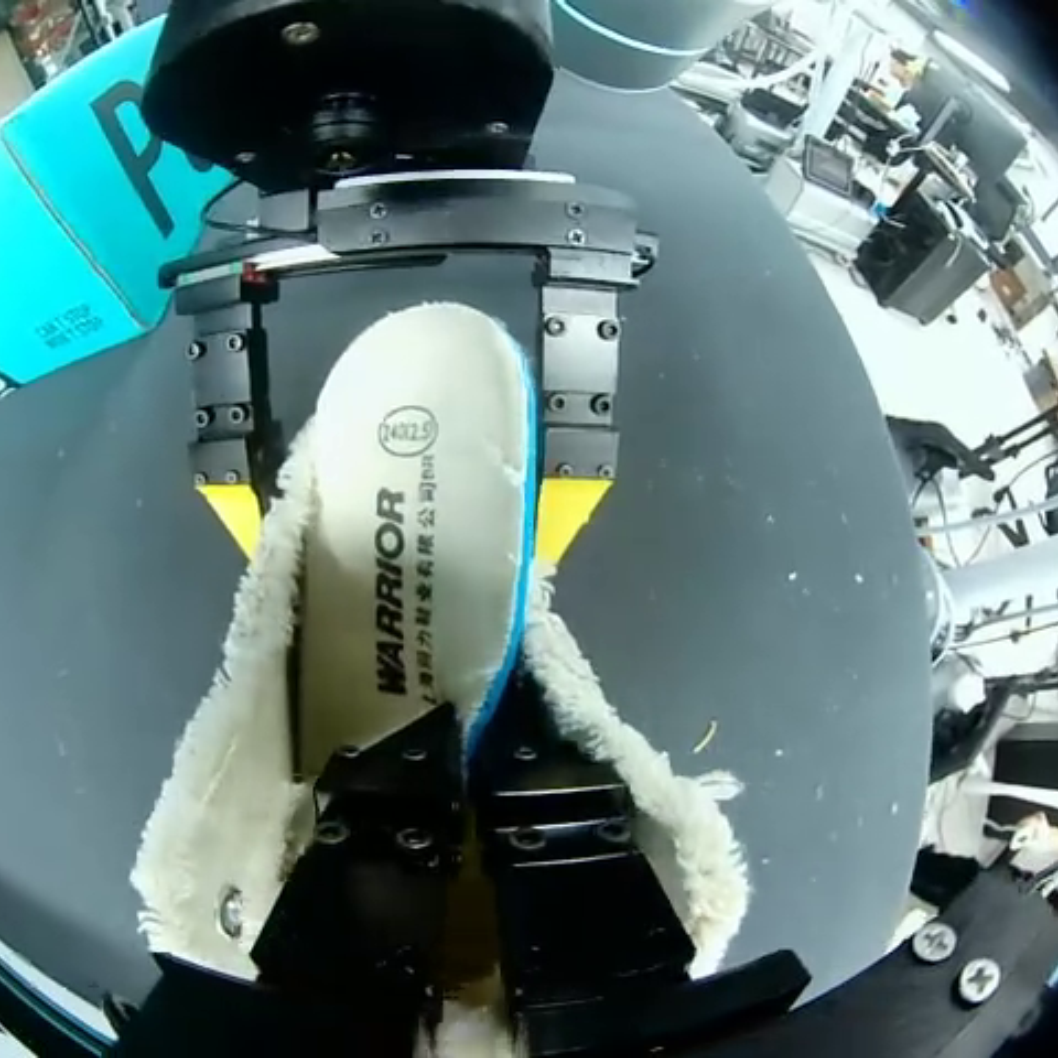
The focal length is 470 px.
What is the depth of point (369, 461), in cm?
10.7
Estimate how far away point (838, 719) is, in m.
0.140
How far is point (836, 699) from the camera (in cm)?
14.2
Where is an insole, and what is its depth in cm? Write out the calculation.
Pixel: (417, 556)
Endpoints: (307, 536), (532, 547)
Apparent span = √((532 - 307)² + (547 - 536)²) = 225 px
Real span ≈ 5.3 cm
Distance from the camera = focal length × real span / apparent span = 470 × 5.3 / 225 = 11.1 cm
